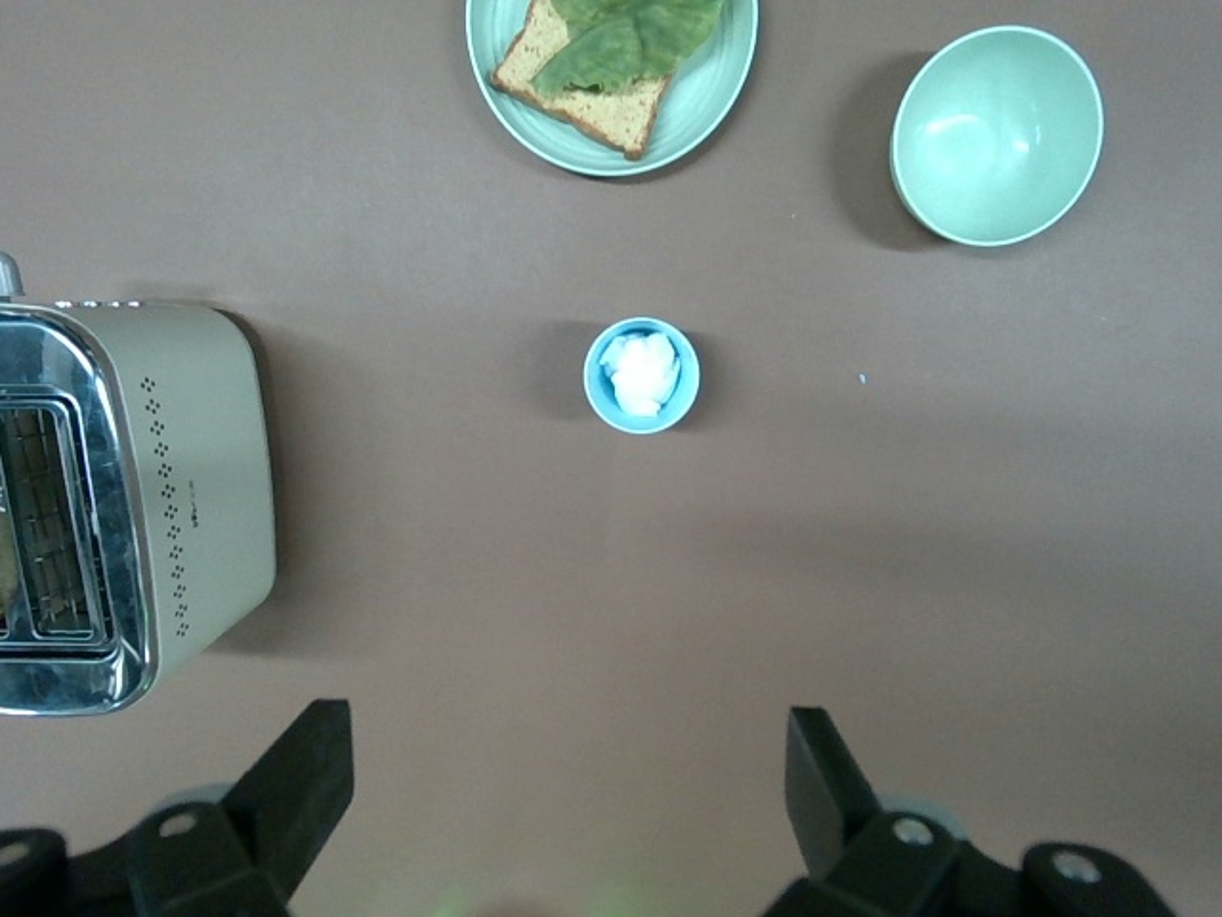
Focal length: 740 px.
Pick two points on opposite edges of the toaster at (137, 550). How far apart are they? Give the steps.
Real size ~ 25.6 cm
Edges: (137, 302), (137, 700)
Size in pixels = 700 - 302 = 398 px
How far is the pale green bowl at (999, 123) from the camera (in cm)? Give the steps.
Real size ~ 13.3 cm
Edges: (892, 136), (1102, 136)
Size in pixels = 1102 - 892 = 210 px
Distance = focal length * real size / size in pixels = 740 * 13.3 / 210 = 46.9 cm
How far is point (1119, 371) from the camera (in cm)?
56.2
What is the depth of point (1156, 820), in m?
0.642
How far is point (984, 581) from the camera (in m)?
0.602
